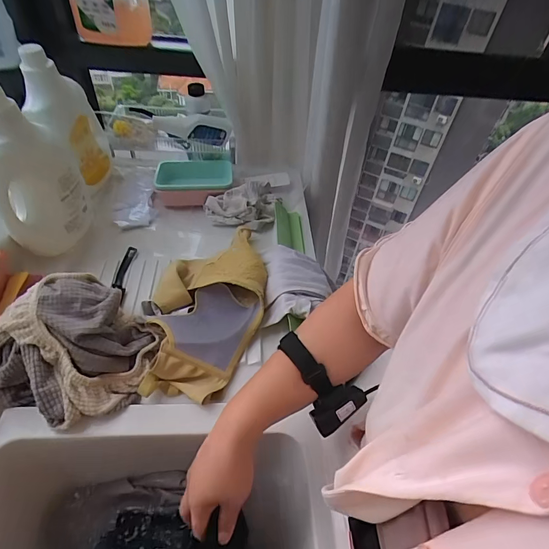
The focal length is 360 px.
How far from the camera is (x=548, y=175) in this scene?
8.41 inches

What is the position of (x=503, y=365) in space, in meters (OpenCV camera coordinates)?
(0.115, 0.046, 0.182)

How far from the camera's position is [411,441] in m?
0.240

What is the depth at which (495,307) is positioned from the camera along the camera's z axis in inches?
8.12

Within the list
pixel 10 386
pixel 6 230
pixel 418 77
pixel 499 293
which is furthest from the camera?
pixel 418 77

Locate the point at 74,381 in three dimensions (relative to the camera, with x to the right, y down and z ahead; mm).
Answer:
(-273, 147, 494)

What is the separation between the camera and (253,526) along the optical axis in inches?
21.20

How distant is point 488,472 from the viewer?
182 millimetres

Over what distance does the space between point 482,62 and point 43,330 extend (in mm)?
1213

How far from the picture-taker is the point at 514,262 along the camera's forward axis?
204mm

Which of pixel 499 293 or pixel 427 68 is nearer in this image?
pixel 499 293

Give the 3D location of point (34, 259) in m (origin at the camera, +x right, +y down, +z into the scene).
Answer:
(-0.448, -0.028, 0.674)

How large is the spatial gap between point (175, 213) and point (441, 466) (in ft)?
2.440

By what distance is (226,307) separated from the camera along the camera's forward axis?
631mm

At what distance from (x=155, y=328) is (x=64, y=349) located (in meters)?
0.128

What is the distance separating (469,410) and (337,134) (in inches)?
31.01

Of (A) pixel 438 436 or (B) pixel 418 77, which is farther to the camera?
(B) pixel 418 77

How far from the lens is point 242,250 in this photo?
67.5cm

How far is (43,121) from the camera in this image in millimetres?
625

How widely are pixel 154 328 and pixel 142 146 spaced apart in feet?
1.797

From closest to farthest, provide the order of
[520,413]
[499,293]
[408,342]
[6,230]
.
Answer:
[520,413]
[499,293]
[408,342]
[6,230]

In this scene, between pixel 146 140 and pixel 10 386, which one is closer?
pixel 10 386

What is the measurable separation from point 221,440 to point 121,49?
0.886 metres
